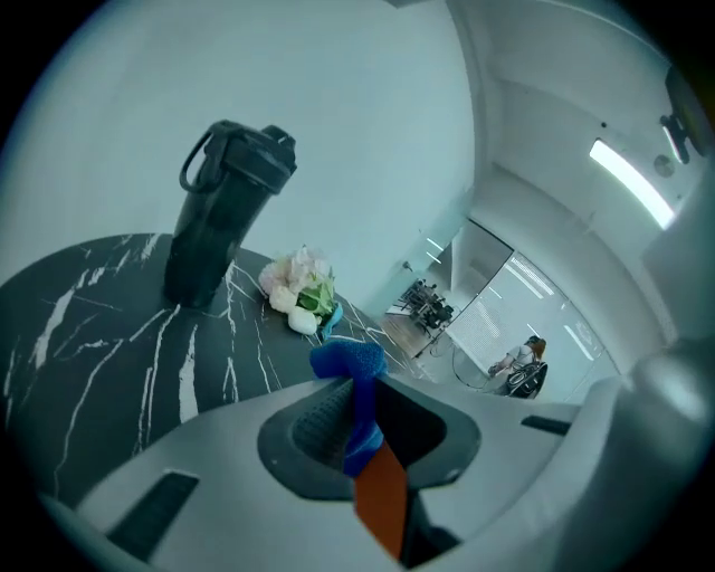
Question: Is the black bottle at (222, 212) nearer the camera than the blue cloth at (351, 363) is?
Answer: nope

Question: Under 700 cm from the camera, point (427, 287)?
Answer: yep

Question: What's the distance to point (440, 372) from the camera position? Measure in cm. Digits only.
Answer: 197

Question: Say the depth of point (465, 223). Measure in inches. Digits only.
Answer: 94

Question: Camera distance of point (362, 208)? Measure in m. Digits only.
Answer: 1.10

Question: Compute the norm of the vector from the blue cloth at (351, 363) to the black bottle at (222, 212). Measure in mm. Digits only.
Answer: 166

